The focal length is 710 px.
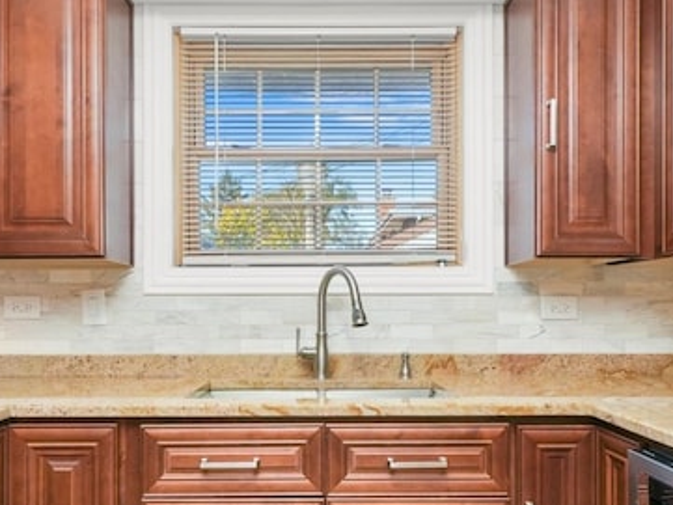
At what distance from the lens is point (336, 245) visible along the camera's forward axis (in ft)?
8.30

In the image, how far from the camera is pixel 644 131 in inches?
83.9

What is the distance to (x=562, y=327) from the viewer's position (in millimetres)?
2448

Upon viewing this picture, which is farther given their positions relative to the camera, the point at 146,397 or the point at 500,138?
the point at 500,138

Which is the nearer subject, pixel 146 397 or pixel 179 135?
pixel 146 397

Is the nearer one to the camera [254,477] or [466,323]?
[254,477]

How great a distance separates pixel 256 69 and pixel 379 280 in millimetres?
863

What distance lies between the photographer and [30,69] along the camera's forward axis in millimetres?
2056

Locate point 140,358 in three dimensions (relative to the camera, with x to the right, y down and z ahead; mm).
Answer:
(-659, 358, 2332)

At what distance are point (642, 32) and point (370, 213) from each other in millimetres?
983

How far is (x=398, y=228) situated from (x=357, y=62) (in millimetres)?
600

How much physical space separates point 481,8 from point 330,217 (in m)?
0.86

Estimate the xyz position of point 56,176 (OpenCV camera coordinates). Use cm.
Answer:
(-81, -22, 204)

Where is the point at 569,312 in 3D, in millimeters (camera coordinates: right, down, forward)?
(788, 208, 2450)

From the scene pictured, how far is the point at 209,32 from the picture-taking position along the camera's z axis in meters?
2.52

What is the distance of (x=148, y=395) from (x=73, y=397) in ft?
0.63

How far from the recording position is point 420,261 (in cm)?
252

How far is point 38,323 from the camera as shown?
7.66ft

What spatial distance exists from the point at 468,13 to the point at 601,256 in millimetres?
966

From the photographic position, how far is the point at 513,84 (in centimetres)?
241

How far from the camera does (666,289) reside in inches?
97.5

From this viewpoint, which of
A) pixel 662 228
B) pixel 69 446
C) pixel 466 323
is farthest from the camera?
pixel 466 323

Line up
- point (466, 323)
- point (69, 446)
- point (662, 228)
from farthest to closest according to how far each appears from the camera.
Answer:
point (466, 323) > point (662, 228) > point (69, 446)
